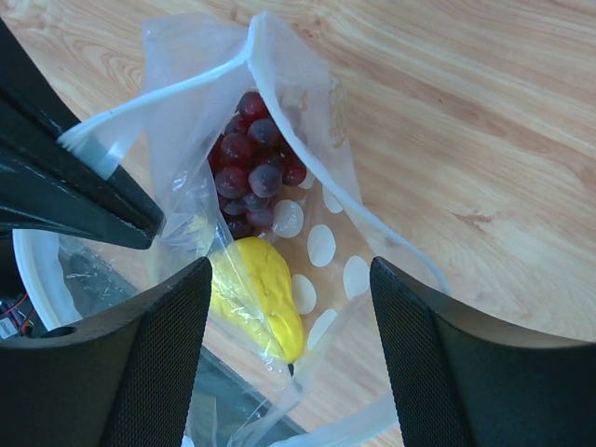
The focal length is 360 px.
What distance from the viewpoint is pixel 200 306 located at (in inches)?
5.25

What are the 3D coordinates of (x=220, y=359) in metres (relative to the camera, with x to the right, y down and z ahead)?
(-0.062, 0.116, 0.302)

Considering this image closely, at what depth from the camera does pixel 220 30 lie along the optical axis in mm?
313

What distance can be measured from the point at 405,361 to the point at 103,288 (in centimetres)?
31.5

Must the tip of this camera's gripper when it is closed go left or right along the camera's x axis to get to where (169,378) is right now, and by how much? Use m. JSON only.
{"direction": "left", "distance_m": 0.034}

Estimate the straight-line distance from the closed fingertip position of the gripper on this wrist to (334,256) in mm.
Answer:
130

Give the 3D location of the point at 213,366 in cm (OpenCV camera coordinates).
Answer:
(-6.8, 12.2, 30.3)

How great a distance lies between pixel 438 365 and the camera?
83 millimetres

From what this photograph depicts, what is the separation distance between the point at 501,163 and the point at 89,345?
0.846 feet

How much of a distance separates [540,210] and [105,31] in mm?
412

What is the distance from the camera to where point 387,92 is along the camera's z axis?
26.7 centimetres

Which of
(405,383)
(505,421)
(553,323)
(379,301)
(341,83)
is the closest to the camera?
(505,421)

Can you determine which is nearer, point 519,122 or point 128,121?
point 128,121

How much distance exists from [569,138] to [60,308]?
0.959 ft

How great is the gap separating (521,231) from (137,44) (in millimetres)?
364

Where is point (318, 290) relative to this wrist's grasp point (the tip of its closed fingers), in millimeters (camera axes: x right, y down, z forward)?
(20, 32, 128)

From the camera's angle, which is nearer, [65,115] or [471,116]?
[65,115]

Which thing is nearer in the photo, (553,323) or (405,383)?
(405,383)

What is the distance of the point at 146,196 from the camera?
0.097 metres

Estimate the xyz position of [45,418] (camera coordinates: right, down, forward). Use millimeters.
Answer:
(-39, 31, 56)

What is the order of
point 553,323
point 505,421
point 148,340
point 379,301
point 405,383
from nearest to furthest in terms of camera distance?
point 505,421
point 148,340
point 405,383
point 379,301
point 553,323

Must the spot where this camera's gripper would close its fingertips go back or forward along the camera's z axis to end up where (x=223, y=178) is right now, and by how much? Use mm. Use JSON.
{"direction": "forward", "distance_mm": 71}

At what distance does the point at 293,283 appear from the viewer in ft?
0.927

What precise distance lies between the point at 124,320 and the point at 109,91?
1.106ft

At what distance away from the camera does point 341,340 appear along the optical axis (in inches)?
10.66

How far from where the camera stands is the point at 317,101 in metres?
0.279

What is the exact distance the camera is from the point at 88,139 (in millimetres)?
78
